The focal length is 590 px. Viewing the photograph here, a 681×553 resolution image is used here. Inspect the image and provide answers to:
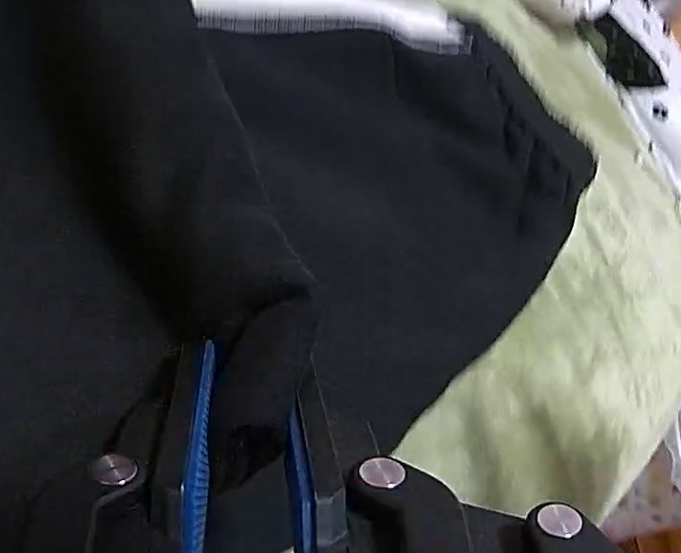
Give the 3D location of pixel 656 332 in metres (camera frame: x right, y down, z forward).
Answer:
(0.302, 0.059, 0.497)

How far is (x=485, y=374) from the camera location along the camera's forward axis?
293 mm

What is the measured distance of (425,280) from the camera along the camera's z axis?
0.27 m

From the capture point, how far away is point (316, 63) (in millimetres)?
278

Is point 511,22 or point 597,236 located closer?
point 597,236

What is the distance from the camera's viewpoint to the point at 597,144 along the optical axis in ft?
2.03

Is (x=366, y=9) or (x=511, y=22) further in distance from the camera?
(x=511, y=22)

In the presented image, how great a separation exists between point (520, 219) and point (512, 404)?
0.355 ft

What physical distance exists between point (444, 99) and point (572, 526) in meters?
0.29

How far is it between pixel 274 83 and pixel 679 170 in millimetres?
804

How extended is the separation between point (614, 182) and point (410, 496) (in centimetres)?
60.4

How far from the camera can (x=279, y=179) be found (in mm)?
237

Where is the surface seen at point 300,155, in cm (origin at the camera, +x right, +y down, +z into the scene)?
(-1.7, -5.3, 25.1)

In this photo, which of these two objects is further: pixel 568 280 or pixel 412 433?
pixel 568 280

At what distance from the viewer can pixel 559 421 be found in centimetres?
32.2

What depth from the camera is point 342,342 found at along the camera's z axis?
0.23 m

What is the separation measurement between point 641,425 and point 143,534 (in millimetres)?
429

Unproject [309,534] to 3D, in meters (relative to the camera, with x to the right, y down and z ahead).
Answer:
(-0.003, 0.034, 0.073)

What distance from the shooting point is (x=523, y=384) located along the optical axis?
311 millimetres

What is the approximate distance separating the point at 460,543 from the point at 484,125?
0.31 m

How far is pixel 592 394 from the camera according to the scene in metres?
0.36

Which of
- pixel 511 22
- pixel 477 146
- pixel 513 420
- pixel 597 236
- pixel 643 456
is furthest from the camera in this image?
pixel 511 22

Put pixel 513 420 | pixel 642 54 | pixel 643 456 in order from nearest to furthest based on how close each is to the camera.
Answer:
1. pixel 513 420
2. pixel 643 456
3. pixel 642 54
